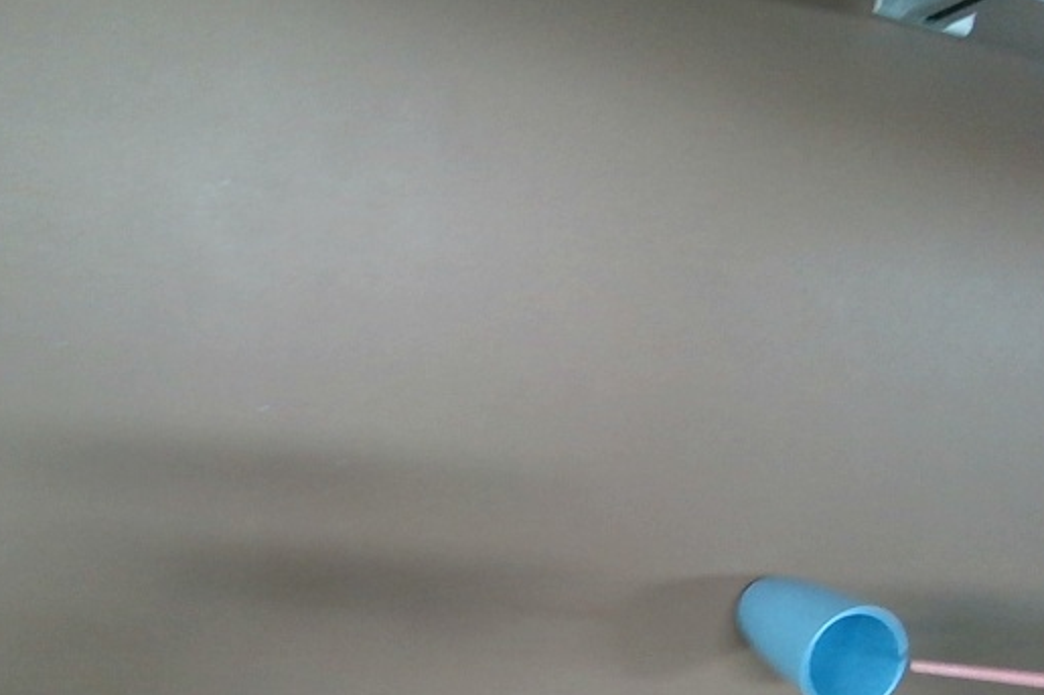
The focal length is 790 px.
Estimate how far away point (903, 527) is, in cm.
63.1
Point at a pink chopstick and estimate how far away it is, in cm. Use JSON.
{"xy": [1000, 675], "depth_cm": 64.9}
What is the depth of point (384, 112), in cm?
50.0
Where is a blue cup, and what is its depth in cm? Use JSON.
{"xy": [846, 675], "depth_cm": 54.5}
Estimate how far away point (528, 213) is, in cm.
53.0
